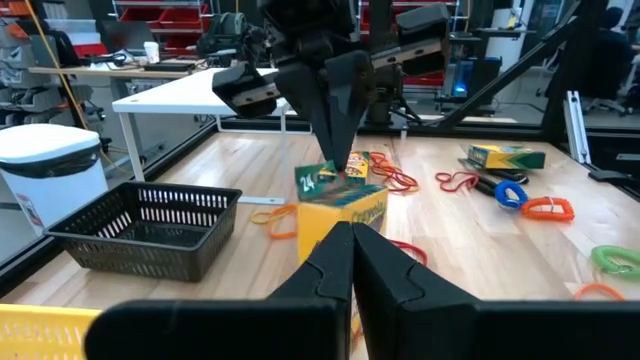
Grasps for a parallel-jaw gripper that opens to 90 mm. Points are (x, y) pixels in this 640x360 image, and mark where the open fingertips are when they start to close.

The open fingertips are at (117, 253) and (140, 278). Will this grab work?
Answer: No

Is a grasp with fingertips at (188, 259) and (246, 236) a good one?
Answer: No

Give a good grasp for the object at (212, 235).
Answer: [[196, 238], [242, 256]]

